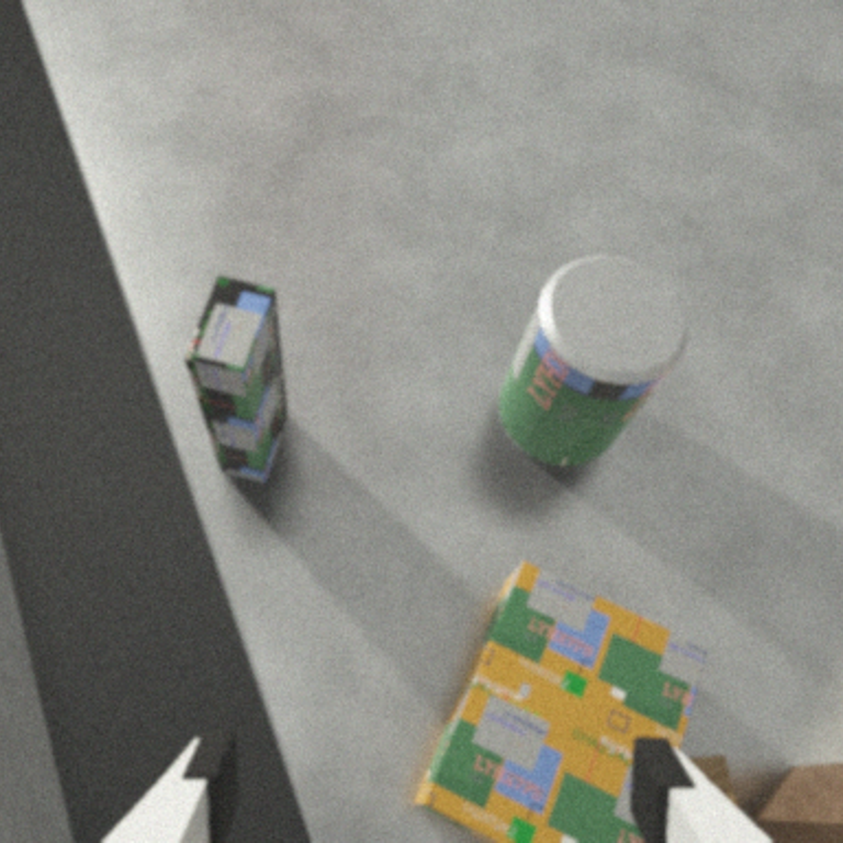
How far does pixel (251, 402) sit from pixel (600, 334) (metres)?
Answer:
0.17 meters
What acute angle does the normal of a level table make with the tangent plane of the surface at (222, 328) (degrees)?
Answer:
90 degrees
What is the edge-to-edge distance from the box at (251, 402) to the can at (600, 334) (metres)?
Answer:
0.13 meters
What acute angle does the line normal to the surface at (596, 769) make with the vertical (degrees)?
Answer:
0 degrees
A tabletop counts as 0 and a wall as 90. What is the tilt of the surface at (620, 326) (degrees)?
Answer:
0 degrees
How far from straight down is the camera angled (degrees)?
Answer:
26 degrees
